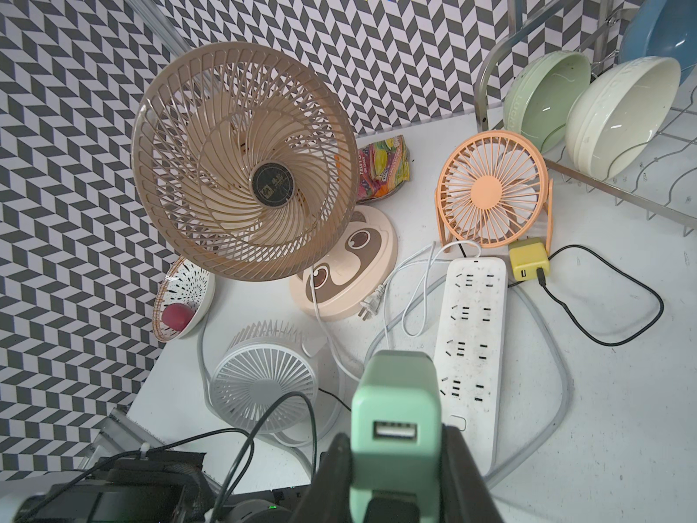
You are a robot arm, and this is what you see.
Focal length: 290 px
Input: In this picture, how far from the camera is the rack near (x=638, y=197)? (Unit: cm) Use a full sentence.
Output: The rack near (x=638, y=197) appears at a camera distance of 30.1 centimeters.
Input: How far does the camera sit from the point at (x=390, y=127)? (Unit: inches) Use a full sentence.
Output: From where the picture was taken, the point at (x=390, y=127) is about 26.8 inches away.
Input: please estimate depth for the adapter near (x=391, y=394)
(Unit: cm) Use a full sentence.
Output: The range from the camera to the adapter near (x=391, y=394) is 7.8 centimeters.
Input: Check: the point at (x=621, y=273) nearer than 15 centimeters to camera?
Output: no
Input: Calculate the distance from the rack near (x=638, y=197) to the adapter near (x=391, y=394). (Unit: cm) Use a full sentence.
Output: A straight line from the rack near (x=638, y=197) to the adapter near (x=391, y=394) would be 38.2 centimeters long.
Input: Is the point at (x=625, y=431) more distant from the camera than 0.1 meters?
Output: yes
